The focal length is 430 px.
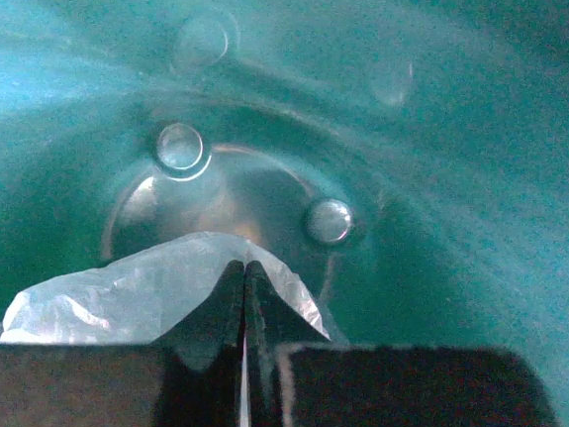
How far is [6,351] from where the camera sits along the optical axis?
0.032 meters

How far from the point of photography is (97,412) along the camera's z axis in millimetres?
29

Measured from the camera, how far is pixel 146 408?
30 millimetres

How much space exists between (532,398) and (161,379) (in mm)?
27

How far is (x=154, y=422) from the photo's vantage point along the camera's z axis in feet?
0.096

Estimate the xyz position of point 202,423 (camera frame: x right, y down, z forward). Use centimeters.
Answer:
(-0.9, 2.3, 4.7)

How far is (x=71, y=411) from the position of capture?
0.029 meters

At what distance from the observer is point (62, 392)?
30mm

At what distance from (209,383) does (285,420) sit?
1.7 centimetres

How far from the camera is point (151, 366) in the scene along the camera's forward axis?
3.2 cm

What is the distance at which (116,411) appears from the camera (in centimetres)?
2.9

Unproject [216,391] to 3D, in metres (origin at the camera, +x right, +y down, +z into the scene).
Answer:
(-0.007, 0.019, 0.044)

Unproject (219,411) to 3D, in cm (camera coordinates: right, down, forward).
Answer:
(-0.8, 2.3, 5.0)

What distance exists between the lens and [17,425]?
28 millimetres
